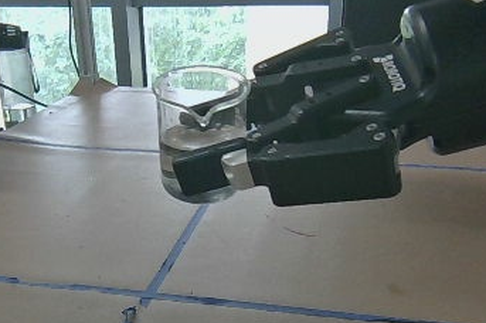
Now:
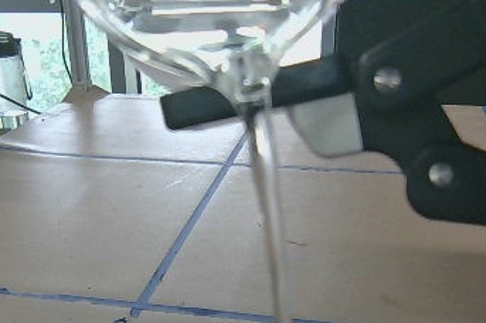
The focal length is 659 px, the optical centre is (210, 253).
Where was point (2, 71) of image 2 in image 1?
[9, 64]
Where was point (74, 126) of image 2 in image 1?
[81, 119]
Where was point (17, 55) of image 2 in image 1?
[25, 48]
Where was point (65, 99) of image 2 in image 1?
[72, 92]
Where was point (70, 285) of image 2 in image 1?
[79, 275]
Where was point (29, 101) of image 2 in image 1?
[36, 94]
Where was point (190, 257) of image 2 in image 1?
[198, 247]
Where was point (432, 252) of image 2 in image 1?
[439, 243]
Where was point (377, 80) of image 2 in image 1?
moved
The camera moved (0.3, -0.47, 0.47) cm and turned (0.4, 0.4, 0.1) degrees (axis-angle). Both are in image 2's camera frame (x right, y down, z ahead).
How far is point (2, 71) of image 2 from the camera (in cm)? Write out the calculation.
Same point in image 1: (9, 64)
Lens distortion: small
Without the rotation = (9, 64) rotated by (-0.4, -0.4, -0.1) degrees = (4, 69)
Parallax in x = 4 - 2 = 2 px, too small to triangulate
Estimated depth: about 127.1 cm
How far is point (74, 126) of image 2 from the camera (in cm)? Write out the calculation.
Same point in image 1: (81, 119)
Lens distortion: small
Without the rotation = (81, 119) rotated by (-0.4, -0.4, -0.1) degrees = (76, 124)
Parallax in x = 76 - 74 = 2 px, too small to triangulate
Estimated depth: about 113.9 cm
